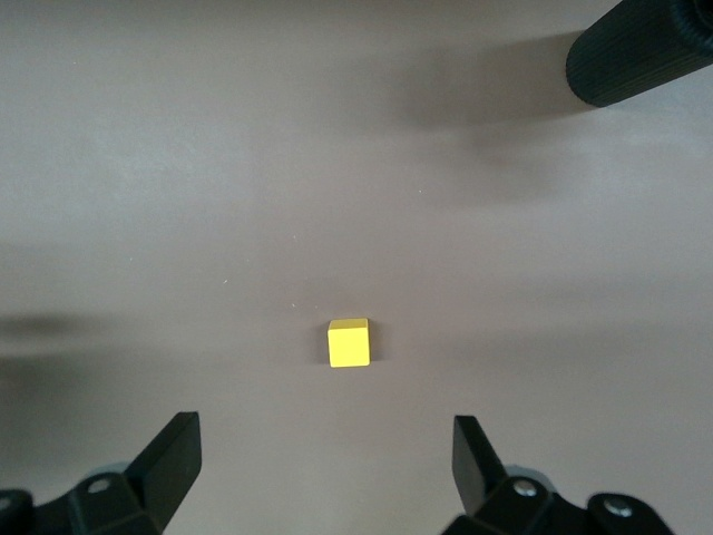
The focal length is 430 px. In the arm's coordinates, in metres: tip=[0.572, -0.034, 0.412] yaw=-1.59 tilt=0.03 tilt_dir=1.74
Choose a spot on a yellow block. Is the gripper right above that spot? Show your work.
Yellow block: pixel (348, 334)
Where the gripper would land: (356, 277)
Error right in the image ~ -0.010 m
Error up in the image ~ -0.064 m
Image right, in the arm's axes = (cos(yaw), sin(yaw)) = (cos(-1.59), sin(-1.59)) = (-0.019, -1.000)
Image up, in the arm's axes = (-sin(yaw), cos(yaw)) = (1.000, -0.019)
Move = error right * image right + error up * image up = -0.010 * (-0.019, -1.000) + (-0.064) * (1.000, -0.019) = (-0.064, 0.011) m
Target = tip + move = (0.572, -0.034) + (-0.064, 0.011) = (0.508, -0.023) m
Length of the move = sqrt((-0.064)**2 + 0.011**2) = 0.065 m
Lined up (within 0.02 m)? 0.065 >= 0.02, so no
